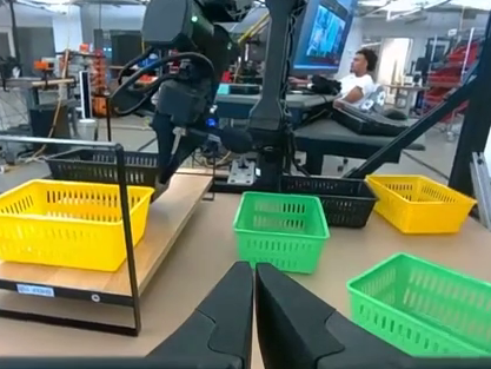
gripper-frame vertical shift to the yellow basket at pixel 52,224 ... 86 mm down.
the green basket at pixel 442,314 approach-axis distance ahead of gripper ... 264 mm.
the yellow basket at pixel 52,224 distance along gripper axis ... 254 mm.
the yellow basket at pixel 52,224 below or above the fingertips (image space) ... Above.
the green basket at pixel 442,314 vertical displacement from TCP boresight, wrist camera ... 198 mm down.
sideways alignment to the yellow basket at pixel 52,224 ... 177 mm to the left.
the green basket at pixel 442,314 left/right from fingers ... 240 mm to the right.
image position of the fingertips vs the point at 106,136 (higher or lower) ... Lower.
